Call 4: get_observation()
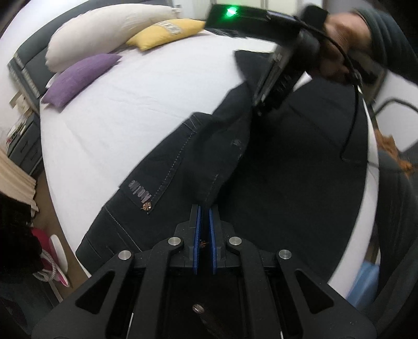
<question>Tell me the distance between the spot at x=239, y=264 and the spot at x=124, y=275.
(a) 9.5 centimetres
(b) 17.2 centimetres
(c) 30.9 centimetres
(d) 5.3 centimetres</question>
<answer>d</answer>
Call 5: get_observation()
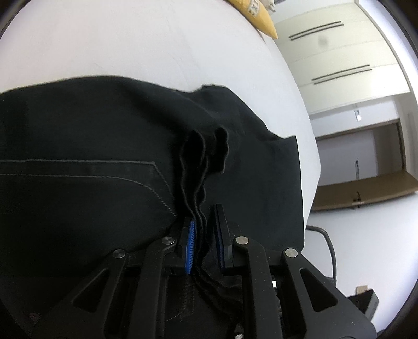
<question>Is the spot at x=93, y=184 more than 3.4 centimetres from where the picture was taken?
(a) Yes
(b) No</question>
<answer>a</answer>
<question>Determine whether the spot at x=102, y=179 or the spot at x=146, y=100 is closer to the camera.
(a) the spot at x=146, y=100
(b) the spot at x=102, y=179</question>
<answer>b</answer>
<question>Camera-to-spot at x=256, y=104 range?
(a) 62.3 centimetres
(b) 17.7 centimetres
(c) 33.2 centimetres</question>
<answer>c</answer>
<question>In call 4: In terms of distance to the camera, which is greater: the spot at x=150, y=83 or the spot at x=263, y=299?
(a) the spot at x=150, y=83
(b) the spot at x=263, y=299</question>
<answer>a</answer>
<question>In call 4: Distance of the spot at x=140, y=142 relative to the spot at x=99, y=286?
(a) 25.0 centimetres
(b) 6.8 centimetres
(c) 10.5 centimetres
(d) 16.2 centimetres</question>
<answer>a</answer>
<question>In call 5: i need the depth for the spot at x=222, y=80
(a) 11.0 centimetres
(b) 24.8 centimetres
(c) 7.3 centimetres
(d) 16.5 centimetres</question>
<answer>b</answer>
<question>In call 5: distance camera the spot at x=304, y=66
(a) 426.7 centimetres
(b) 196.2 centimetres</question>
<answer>b</answer>
